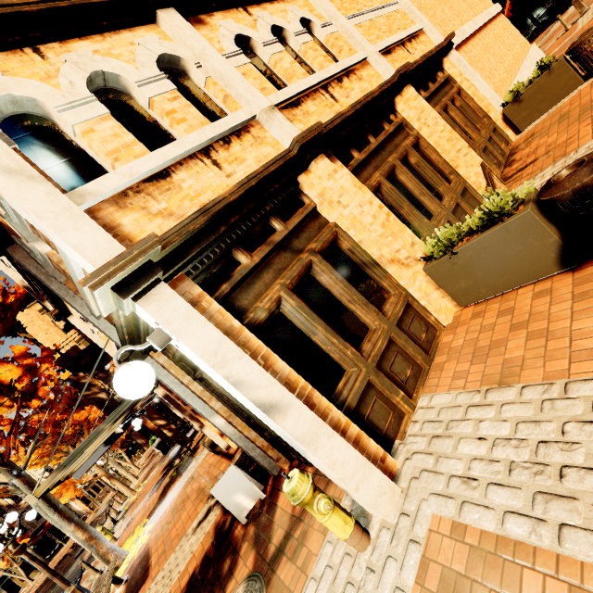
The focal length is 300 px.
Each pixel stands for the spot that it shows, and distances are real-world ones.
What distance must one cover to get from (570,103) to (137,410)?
19923 millimetres

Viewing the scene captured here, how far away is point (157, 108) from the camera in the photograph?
3.62m

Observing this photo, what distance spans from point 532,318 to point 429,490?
83.5 inches

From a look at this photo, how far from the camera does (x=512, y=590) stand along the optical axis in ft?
5.95

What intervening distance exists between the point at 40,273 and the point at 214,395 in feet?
11.5

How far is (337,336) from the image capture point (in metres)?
3.63

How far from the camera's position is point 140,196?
306 centimetres

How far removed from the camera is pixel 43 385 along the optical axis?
9.80m

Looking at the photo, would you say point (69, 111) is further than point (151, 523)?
No

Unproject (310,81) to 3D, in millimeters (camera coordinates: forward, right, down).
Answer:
(5016, 243, -3644)

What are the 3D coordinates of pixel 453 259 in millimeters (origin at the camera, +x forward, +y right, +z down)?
(3922, 2077, -484)

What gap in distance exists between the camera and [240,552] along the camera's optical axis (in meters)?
4.44

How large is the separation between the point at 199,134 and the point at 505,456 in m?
4.48

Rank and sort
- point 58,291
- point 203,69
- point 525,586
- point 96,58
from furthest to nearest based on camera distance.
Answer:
point 58,291, point 203,69, point 96,58, point 525,586

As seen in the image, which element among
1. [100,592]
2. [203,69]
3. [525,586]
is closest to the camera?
[525,586]

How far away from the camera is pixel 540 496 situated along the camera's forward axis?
6.61 ft

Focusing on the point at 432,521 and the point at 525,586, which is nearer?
the point at 525,586

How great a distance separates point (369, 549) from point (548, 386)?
7.12ft

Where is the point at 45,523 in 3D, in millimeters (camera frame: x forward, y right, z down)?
(34281, -28978, 26300)

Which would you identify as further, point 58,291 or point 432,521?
point 58,291

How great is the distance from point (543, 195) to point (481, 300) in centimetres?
160

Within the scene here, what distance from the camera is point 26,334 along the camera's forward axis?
22.5m

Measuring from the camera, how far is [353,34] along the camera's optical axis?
6176 mm
